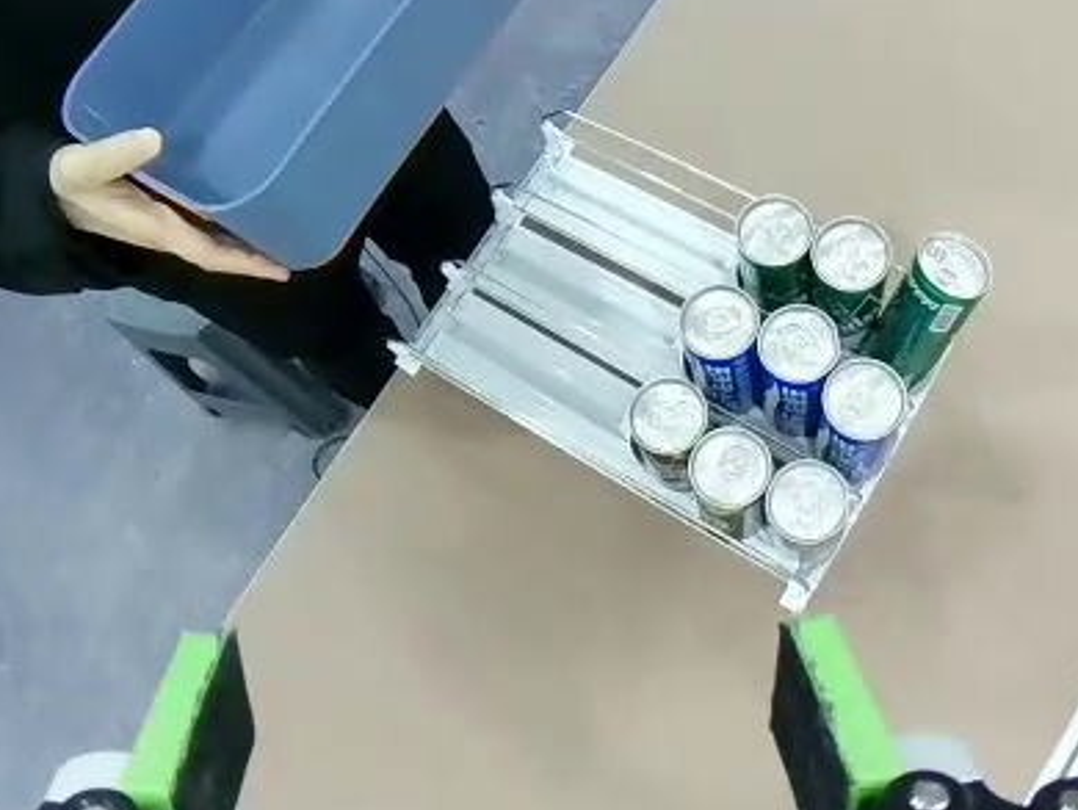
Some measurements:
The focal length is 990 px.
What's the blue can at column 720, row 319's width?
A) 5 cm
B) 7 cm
A) 5 cm
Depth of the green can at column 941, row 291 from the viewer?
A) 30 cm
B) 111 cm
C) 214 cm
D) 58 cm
D) 58 cm
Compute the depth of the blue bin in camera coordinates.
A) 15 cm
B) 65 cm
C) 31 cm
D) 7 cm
B) 65 cm
